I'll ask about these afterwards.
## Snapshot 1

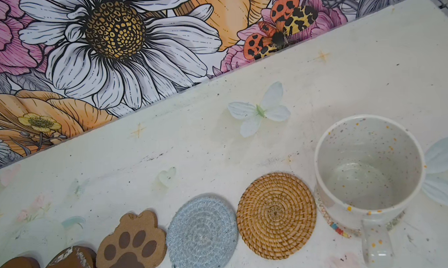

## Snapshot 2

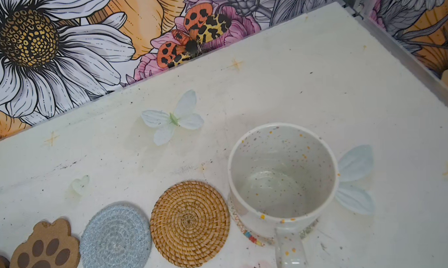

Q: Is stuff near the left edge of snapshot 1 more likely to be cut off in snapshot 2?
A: yes
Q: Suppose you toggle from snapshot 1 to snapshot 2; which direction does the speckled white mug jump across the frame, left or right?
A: left
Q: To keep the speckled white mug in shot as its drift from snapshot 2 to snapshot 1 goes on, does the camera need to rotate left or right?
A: right
